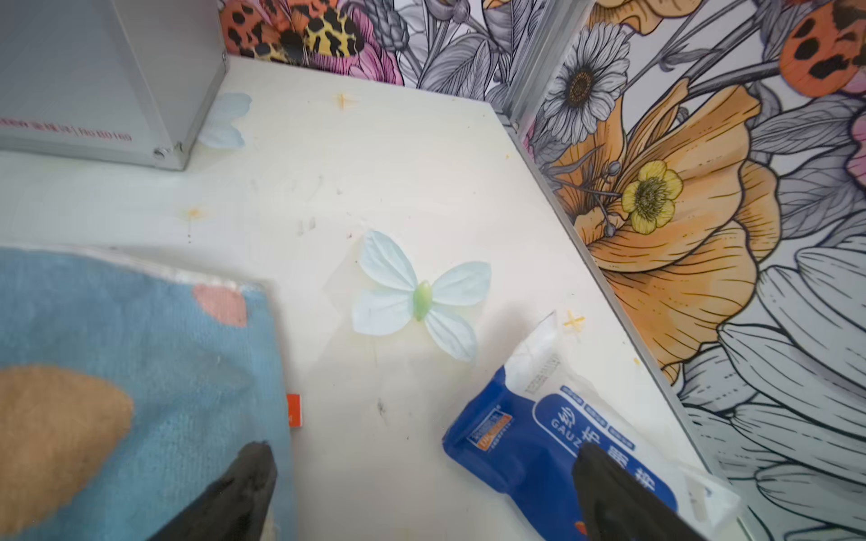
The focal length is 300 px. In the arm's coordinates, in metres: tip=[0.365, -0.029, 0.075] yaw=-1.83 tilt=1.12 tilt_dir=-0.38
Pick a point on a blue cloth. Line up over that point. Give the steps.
Blue cloth: at (94, 318)
Going straight down, the gripper lands at: (392, 481)
Error right in the image ≈ -0.144 m
Error up in the image ≈ 0.052 m
Image right, in the arm's axes = (cos(yaw), sin(yaw)) = (cos(-1.83), sin(-1.83)) = (-0.256, -0.967)
Image up, in the arm's axes = (-sin(yaw), cos(yaw)) = (0.967, -0.256)
Move = error right × image right + error up × image up = -0.144 × (-0.256, -0.967) + 0.052 × (0.967, -0.256) = (0.087, 0.126) m
New position = tip + move = (0.365, -0.029) + (0.087, 0.126) = (0.452, 0.097) m
Length of the move = √(0.087² + 0.126²) = 0.153 m
Lined up to begin with (within 0.02 m)? 0.153 ≥ 0.02, so no
